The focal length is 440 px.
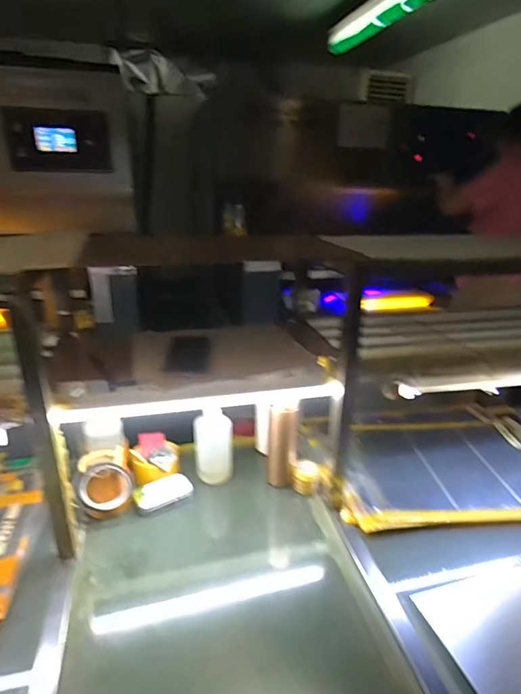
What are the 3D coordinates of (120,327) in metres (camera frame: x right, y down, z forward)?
(-0.598, -0.085, 1.865)

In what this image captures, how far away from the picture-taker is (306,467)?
0.95 meters

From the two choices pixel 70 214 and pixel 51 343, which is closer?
pixel 51 343

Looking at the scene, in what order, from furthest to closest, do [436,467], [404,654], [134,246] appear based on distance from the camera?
[134,246] → [436,467] → [404,654]

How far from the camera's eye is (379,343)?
3.607 ft

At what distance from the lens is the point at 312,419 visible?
1235 millimetres

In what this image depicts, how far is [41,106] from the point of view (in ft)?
7.33

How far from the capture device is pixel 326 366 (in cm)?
88.4

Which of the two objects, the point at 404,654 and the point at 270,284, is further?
the point at 270,284

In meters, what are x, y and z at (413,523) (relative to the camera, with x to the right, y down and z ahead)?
(0.303, 0.348, 0.864)

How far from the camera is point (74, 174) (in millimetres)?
2465

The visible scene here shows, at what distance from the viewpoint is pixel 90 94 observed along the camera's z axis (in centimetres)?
224.1

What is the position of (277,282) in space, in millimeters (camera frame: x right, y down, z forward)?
(75, -294, 1992)

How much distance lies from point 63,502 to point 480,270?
2.915 feet

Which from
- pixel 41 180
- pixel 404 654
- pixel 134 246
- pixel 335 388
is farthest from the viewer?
pixel 41 180

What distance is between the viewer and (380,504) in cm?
90.5

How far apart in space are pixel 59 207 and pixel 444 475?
8.198ft

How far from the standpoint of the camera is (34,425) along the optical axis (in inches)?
26.35

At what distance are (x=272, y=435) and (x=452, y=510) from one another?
404mm

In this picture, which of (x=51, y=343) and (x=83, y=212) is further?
(x=83, y=212)

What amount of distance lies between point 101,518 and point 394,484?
2.064 feet

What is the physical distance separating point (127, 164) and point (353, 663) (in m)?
2.54

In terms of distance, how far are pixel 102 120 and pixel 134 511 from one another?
2156mm
